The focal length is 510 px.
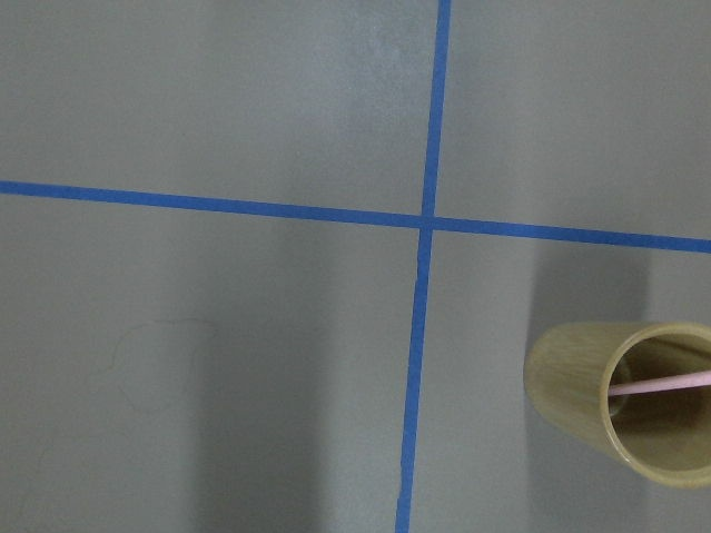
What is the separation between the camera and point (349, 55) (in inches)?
16.16

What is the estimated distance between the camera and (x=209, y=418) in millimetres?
389

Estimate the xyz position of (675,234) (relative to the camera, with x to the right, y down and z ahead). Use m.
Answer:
(0.245, -0.025, 0.392)

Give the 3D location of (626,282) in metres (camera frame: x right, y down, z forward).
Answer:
(0.206, 0.012, 0.390)

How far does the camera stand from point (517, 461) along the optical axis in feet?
1.248

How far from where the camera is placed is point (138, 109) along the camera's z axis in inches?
16.18

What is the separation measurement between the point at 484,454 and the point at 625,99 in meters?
0.295

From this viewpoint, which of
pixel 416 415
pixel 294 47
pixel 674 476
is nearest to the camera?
pixel 674 476

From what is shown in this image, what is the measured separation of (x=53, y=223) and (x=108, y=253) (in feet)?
0.166

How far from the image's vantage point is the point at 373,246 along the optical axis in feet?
1.303

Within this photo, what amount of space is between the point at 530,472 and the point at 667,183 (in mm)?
244

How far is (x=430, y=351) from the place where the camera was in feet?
1.276

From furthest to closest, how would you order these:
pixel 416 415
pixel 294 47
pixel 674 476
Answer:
pixel 294 47
pixel 416 415
pixel 674 476

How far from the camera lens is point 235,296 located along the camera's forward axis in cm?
39.6

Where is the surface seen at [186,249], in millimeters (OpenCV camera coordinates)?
(-131, -13, 400)

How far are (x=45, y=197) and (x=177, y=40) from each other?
16.4cm

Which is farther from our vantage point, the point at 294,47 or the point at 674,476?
the point at 294,47

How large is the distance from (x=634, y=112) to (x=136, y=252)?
404mm

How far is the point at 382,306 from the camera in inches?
15.47

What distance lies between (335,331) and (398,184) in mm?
124

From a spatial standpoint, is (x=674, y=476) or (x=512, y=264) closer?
(x=674, y=476)

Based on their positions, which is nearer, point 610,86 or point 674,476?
point 674,476

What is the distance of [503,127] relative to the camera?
402 mm
